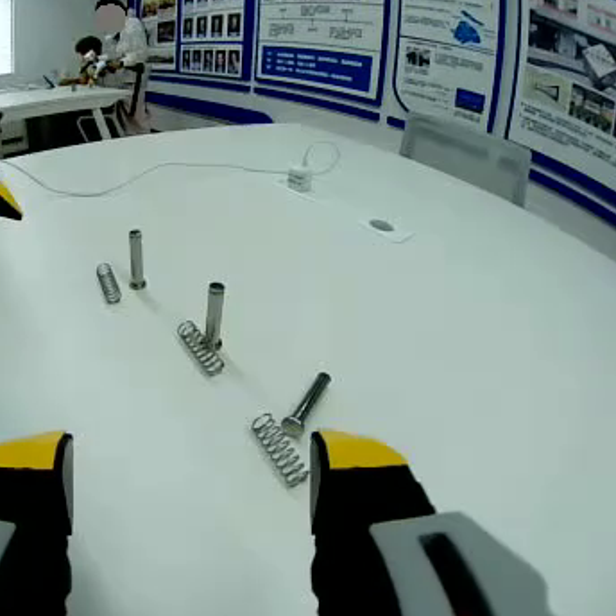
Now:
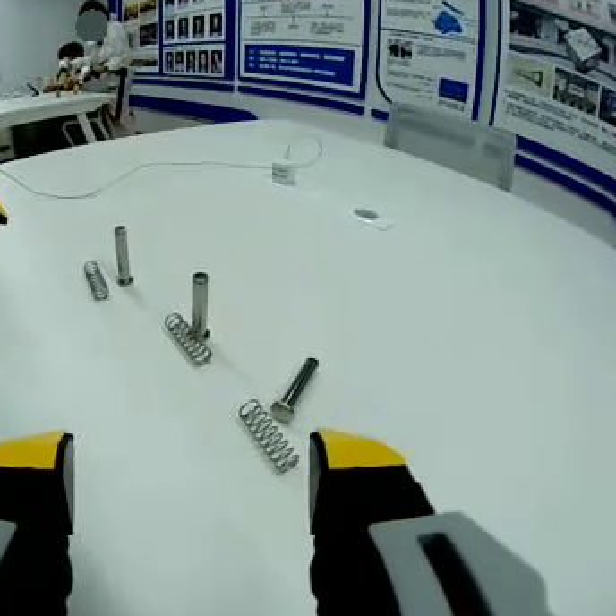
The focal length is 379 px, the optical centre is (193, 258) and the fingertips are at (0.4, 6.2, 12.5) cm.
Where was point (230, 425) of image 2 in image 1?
[240, 437]
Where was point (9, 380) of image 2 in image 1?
[17, 380]
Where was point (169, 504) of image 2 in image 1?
[176, 513]
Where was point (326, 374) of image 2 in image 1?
[336, 390]
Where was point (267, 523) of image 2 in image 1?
[272, 532]
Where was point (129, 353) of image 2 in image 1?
[140, 360]
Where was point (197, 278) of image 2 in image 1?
[213, 288]
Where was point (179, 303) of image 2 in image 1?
[194, 312]
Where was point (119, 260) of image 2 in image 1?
[132, 264]
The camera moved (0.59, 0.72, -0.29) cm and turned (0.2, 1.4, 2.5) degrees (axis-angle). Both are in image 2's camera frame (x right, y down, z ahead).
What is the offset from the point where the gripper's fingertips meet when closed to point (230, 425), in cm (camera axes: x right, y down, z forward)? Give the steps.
Match in image 1: (240, 437)
Lens distortion: too large to triangulate
Estimated depth ≈ 23.0 cm
Right of the camera ≈ 2.4 cm
Down from the camera ≈ 10.9 cm
From the fingertips = (right, down, depth) - fingertips = (2.4, 10.9, 23.0) - (0.4, 6.2, 12.5) = (2.0, 4.7, 10.5) cm
If I closed now, would that point be between the fingertips? no
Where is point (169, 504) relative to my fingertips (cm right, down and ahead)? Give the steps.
Match in image 1: (176, 513)
Lens distortion: too large to triangulate
Estimated depth ≈ 18.0 cm
Right of the camera ≈ -1.4 cm
Down from the camera ≈ 13.8 cm
From the fingertips = (right, down, depth) - fingertips = (-1.4, 13.8, 18.0) - (0.4, 6.2, 12.5) = (-1.8, 7.6, 5.5) cm
If I closed now, would that point be between the fingertips? no
